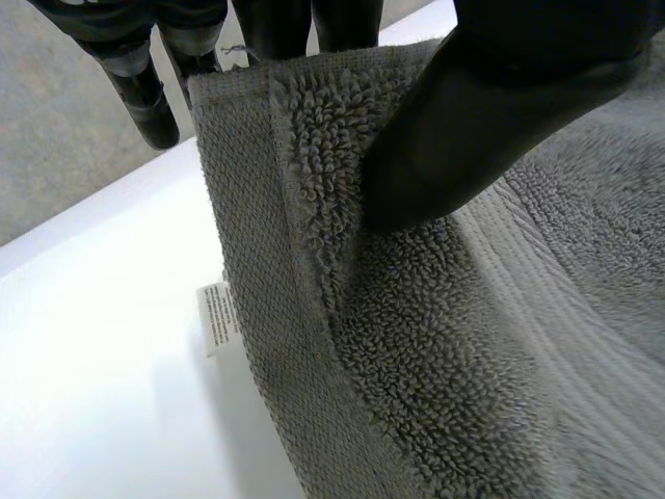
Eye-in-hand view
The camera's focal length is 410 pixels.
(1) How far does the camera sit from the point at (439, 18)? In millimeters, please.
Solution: 649 millimeters
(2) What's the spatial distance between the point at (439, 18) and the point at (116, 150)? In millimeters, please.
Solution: 535 millimeters
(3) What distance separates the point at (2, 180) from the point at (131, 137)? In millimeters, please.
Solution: 167 millimeters
